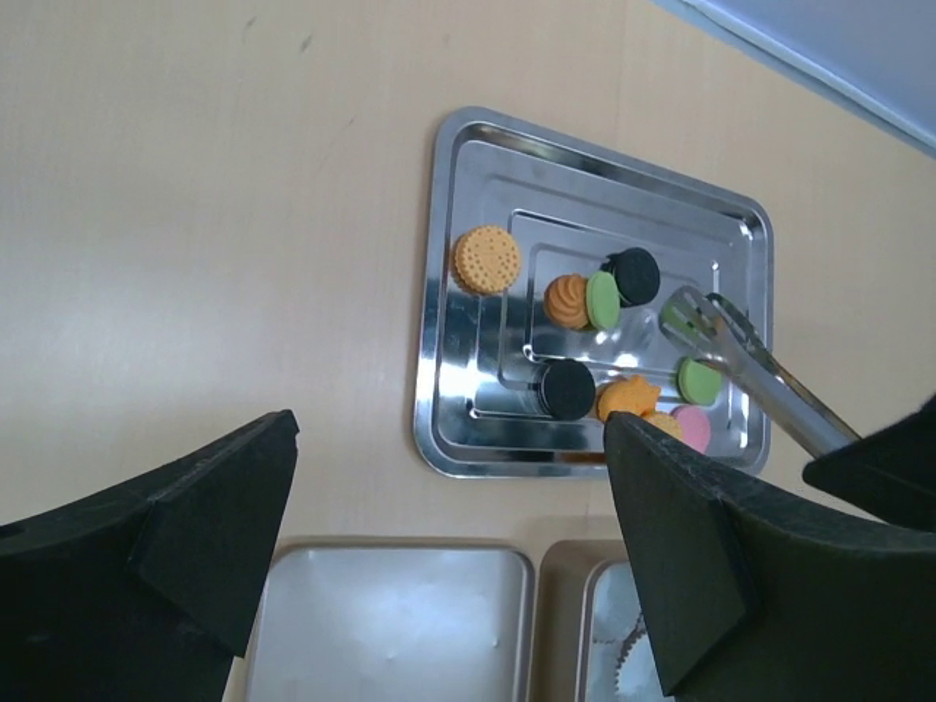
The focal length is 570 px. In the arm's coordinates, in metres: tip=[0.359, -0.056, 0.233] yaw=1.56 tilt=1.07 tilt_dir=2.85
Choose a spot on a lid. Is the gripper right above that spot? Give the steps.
Lid: pixel (389, 622)
Going straight down, the gripper lands at: (301, 425)
Error right in the image ≈ 0.057 m
Error up in the image ≈ -0.124 m
Image right, in the arm's axes = (cos(yaw), sin(yaw)) = (cos(1.56), sin(1.56)) = (0.011, 1.000)
Image up, in the arm's axes = (-sin(yaw), cos(yaw)) = (-1.000, 0.011)
Move = error right × image right + error up × image up = 0.057 × (0.011, 1.000) + (-0.124) × (-1.000, 0.011) = (0.125, 0.056) m
Target = tip + move = (0.359, -0.056) + (0.125, 0.056) = (0.484, 0.000) m
Distance to move = √(0.125² + 0.056²) = 0.137 m
Lined up (within 0.02 m)? 0.137 ≥ 0.02, so no
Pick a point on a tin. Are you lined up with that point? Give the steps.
Tin: pixel (612, 614)
Going straight down, the gripper lands at: (301, 425)
Error right in the image ≈ 0.220 m
Error up in the image ≈ -0.139 m
Image right, in the arm's axes = (cos(yaw), sin(yaw)) = (cos(1.56), sin(1.56)) = (0.011, 1.000)
Image up, in the arm's axes = (-sin(yaw), cos(yaw)) = (-1.000, 0.011)
Move = error right × image right + error up × image up = 0.220 × (0.011, 1.000) + (-0.139) × (-1.000, 0.011) = (0.141, 0.218) m
Target = tip + move = (0.359, -0.056) + (0.141, 0.218) = (0.500, 0.162) m
Distance to move = √(0.141² + 0.218²) = 0.260 m
Lined up (within 0.02 m)? 0.260 ≥ 0.02, so no
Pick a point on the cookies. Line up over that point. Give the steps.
Cookies: pixel (484, 259)
Going straight down, the gripper lands at: (301, 425)
Error right in the image ≈ 0.117 m
Error up in the image ≈ 0.112 m
Image right, in the arm's axes = (cos(yaw), sin(yaw)) = (cos(1.56), sin(1.56)) = (0.011, 1.000)
Image up, in the arm's axes = (-sin(yaw), cos(yaw)) = (-1.000, 0.011)
Move = error right × image right + error up × image up = 0.117 × (0.011, 1.000) + 0.112 × (-1.000, 0.011) = (-0.111, 0.118) m
Target = tip + move = (0.359, -0.056) + (-0.111, 0.118) = (0.248, 0.062) m
Distance to move = √((-0.111)² + 0.118²) = 0.162 m
Lined up before the move (within 0.02 m)? 0.162 ≥ 0.02, so no
